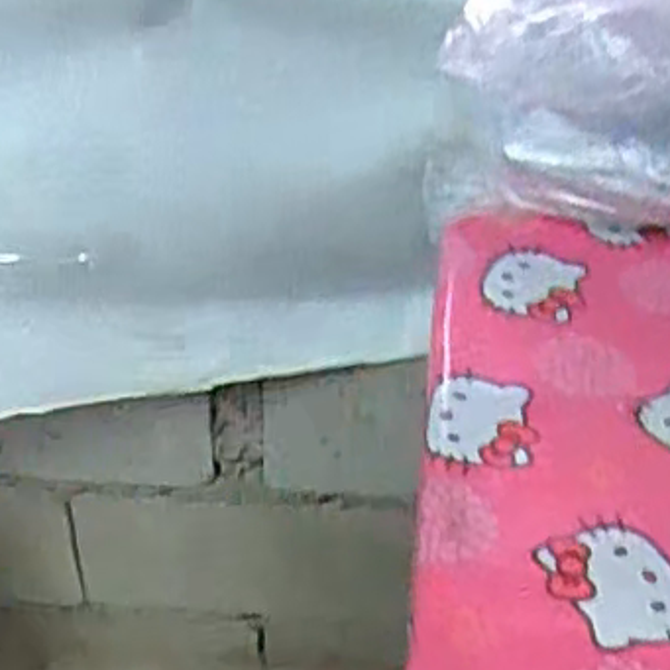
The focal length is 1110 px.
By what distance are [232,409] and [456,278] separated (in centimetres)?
35.7

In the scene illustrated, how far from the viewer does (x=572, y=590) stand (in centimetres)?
60.3

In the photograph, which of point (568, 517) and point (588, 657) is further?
point (568, 517)

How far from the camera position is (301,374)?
1.071 m

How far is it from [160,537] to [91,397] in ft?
0.867

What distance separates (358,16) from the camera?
911mm

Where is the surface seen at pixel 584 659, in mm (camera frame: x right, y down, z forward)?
(130, 169, 574)

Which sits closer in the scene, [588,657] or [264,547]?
[588,657]

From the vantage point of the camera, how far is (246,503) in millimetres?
1216

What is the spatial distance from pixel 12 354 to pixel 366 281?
1.098 feet

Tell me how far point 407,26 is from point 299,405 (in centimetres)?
37.8

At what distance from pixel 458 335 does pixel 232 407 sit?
390mm

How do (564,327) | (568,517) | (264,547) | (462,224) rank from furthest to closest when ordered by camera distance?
(264,547), (462,224), (564,327), (568,517)

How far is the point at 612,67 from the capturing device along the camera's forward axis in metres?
0.717

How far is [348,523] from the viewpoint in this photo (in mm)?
1228

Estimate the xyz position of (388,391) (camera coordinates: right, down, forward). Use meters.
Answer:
(0.052, 0.056, 1.098)

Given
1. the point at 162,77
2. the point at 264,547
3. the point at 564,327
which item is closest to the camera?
the point at 564,327

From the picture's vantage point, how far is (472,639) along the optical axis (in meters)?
0.583

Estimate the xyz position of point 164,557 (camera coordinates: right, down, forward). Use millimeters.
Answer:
(-197, 256, 1275)

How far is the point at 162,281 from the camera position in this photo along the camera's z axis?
1062mm

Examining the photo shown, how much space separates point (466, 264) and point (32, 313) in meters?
0.418

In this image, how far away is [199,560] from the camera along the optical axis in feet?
4.196

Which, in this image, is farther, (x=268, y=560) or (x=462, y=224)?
(x=268, y=560)
